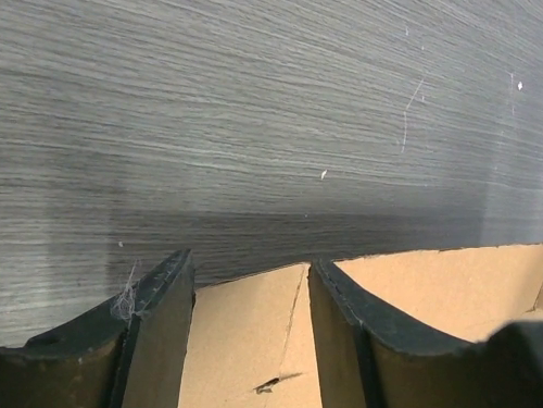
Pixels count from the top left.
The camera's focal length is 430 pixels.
- Along the viewing direction, how far away is the spot at (x=138, y=69) in millimeters?
- 188 millimetres
- camera to the spot at (x=307, y=234) distance pls
Answer in millimeters.
- 267 millimetres
- Depth of the spot at (x=428, y=8) minus depth of the spot at (x=298, y=184) in millimeters?
- 50 millimetres
- the depth at the spot at (x=277, y=169) in millimeters?
- 244 millimetres
- Tell me the distance between the camera and the spot at (x=27, y=94). Answer in millimeters.
- 163 millimetres
- how far away is the spot at (x=178, y=22) from the camera in this shot
Answer in millimeters.
- 196 millimetres
- How far do you reckon the spot at (x=428, y=8) is from the spot at (x=178, y=22) in millimeters?
- 198 millimetres
